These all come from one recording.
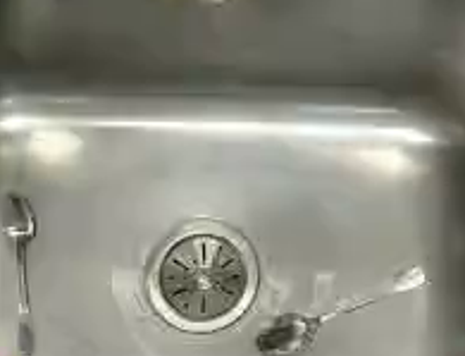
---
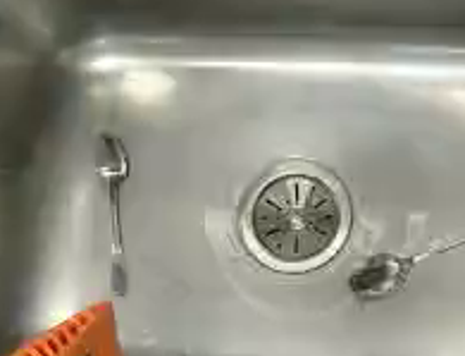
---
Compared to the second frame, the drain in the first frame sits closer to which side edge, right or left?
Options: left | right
left
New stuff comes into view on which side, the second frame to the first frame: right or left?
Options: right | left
right
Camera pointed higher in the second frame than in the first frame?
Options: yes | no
no
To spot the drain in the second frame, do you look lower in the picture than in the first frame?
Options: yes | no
no
